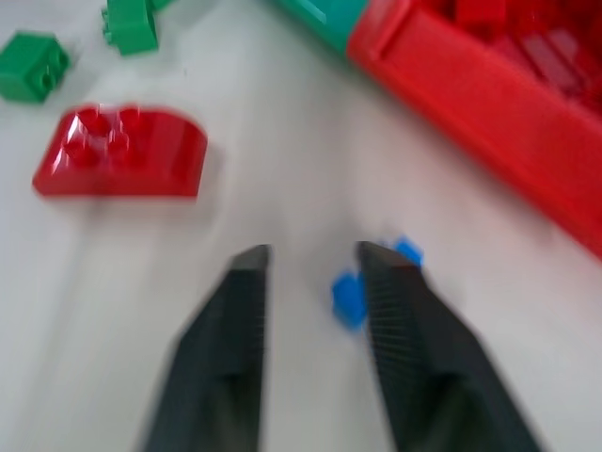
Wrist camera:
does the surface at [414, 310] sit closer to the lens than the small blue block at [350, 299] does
yes
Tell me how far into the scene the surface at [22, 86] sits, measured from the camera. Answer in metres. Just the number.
0.167
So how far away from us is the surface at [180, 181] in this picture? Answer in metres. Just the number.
0.143
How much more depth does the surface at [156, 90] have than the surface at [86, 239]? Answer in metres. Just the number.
0.038
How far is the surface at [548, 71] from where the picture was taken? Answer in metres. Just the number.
0.151
